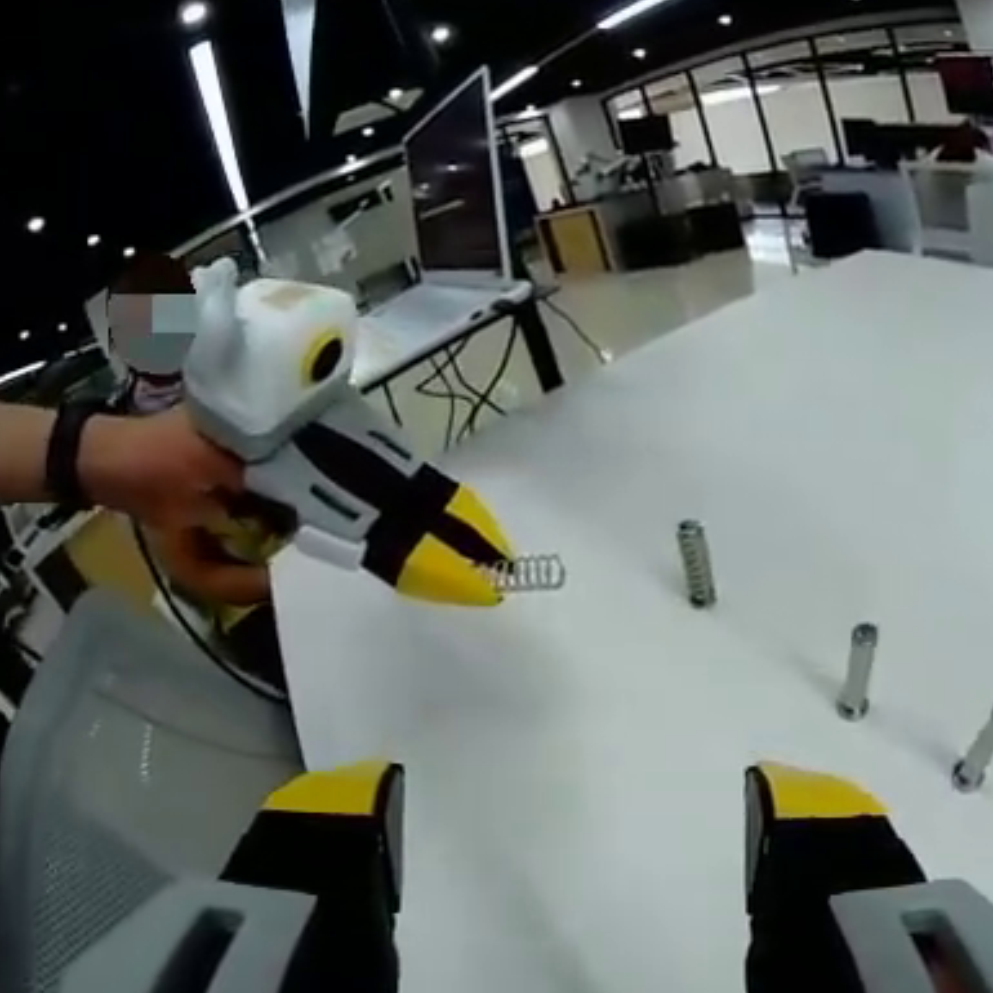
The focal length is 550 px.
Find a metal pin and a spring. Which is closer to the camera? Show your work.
Metal pin: pixel (968, 769), depth ≈ 17.5 cm
Spring: pixel (532, 573), depth ≈ 25.3 cm
Comparison: 17.5 < 25.3
Closer: metal pin
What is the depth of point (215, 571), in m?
0.26
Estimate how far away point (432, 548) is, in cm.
24.3
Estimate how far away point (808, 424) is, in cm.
44.7
